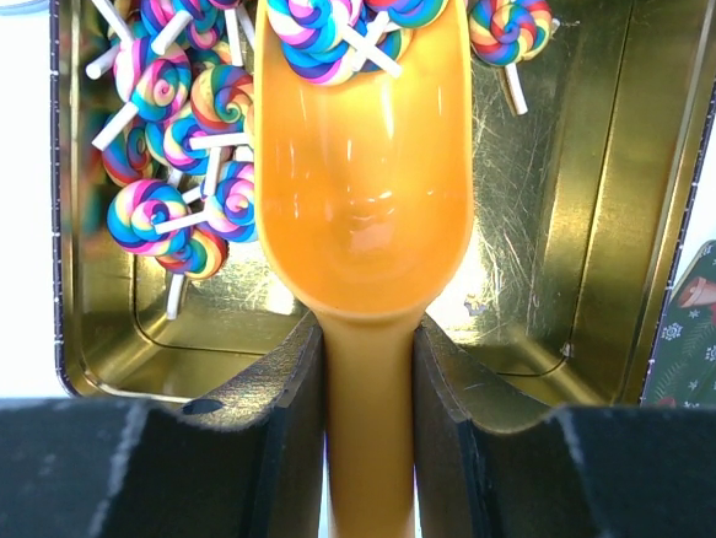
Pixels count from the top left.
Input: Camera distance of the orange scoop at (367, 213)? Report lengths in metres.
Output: 0.126 m.
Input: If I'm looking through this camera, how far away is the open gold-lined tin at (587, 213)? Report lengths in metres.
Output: 0.180 m.
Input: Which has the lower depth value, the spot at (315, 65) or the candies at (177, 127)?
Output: The spot at (315, 65).
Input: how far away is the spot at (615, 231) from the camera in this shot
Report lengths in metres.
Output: 0.165 m.
